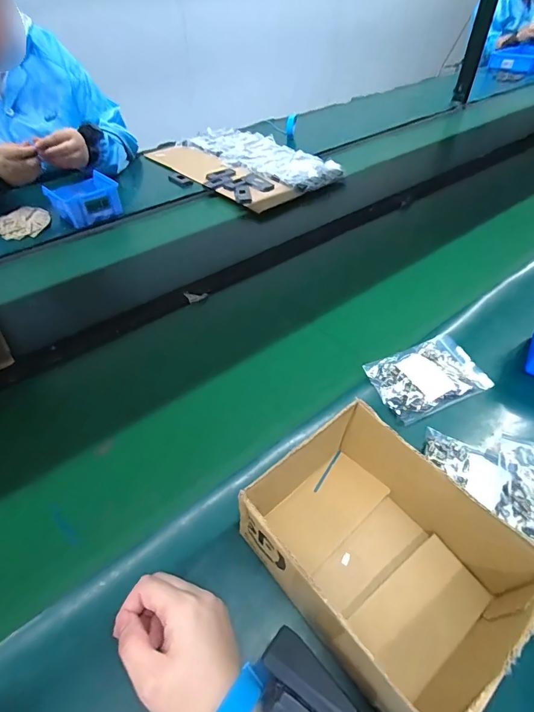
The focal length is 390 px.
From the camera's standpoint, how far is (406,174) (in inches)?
45.42

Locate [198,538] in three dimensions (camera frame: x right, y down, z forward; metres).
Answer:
(-0.066, 0.176, 0.370)

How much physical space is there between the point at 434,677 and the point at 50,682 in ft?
0.99

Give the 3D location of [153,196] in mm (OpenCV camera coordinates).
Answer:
(-296, -417, 1008)

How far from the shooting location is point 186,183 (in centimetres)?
97.5

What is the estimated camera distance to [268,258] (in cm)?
72.7

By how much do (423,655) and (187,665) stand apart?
0.19 m

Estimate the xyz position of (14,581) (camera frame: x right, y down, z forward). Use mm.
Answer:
(-245, 218, 373)

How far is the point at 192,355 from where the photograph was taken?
61.1 cm

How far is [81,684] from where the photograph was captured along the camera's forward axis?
302 mm

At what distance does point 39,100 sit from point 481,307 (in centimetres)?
111.9

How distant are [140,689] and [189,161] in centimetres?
112.6

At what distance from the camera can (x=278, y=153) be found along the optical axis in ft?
3.55

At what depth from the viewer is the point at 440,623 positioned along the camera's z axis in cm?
33.1

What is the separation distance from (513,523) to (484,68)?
7.900 ft

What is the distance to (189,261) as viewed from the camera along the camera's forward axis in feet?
2.90

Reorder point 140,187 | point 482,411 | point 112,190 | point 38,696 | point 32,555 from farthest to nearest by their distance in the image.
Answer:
point 140,187 > point 112,190 > point 482,411 > point 32,555 > point 38,696

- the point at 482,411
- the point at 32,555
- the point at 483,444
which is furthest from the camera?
the point at 482,411

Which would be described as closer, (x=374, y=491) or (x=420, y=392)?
(x=374, y=491)

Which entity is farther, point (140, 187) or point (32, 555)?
point (140, 187)

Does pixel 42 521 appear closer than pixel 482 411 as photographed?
Yes

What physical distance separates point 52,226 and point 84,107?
0.43 meters

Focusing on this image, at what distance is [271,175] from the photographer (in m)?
0.97
